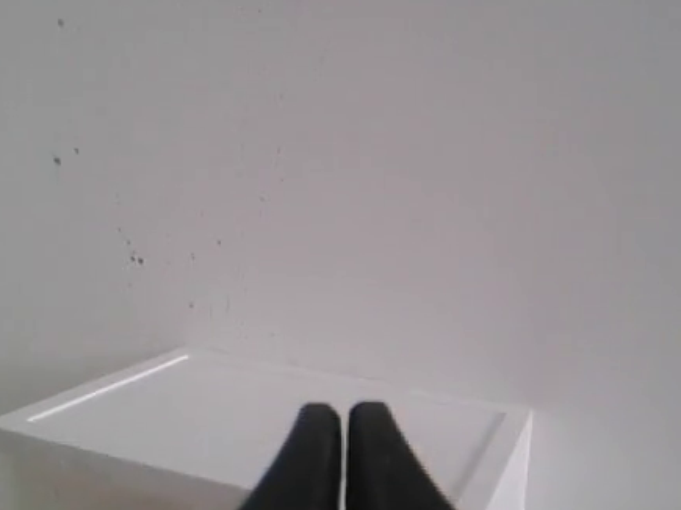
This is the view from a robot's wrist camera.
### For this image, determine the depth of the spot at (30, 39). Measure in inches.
~30.7 inches

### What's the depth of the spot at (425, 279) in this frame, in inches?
~26.1 inches

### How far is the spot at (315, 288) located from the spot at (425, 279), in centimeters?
~10.5 centimeters

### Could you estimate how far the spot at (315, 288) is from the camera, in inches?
~27.8 inches

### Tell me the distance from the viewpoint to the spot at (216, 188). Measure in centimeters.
~72.7 centimeters

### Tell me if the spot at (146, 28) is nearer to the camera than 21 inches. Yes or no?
no

